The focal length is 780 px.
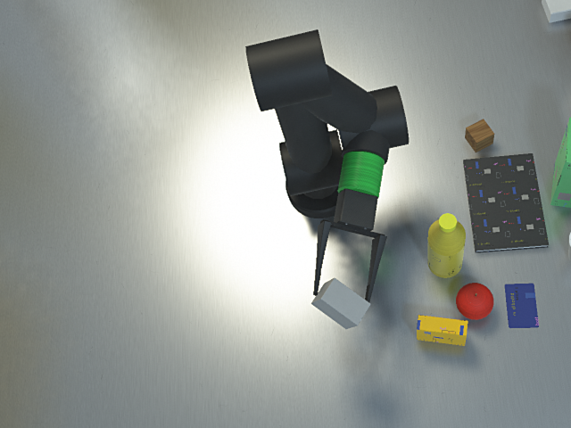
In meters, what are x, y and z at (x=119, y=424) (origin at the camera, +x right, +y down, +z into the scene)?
(-0.315, 0.400, 1.479)

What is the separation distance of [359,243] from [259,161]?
0.953 feet

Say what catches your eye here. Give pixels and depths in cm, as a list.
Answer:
- book (505, 203): 152.8 cm
- card (521, 306): 145.0 cm
- box (442, 330): 138.5 cm
- block (341, 303): 126.5 cm

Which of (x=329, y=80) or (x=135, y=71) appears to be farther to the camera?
(x=135, y=71)

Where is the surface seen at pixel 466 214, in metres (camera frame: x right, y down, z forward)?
(0.357, 0.001, 1.544)

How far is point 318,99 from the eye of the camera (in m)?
1.248

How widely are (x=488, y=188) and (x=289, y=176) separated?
402 mm

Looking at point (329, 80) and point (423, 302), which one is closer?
point (329, 80)

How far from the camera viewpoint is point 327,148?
56.26 inches

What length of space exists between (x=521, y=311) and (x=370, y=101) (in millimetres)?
488

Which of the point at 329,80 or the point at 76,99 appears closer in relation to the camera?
the point at 329,80

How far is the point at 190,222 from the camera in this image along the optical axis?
1635 mm

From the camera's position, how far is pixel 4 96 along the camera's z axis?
1.854m

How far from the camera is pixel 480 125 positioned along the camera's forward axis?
5.167 feet

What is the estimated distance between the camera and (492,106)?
1635 millimetres

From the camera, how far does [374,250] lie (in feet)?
4.372

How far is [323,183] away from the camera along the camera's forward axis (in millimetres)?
1487

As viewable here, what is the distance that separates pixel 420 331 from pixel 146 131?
76.4 cm
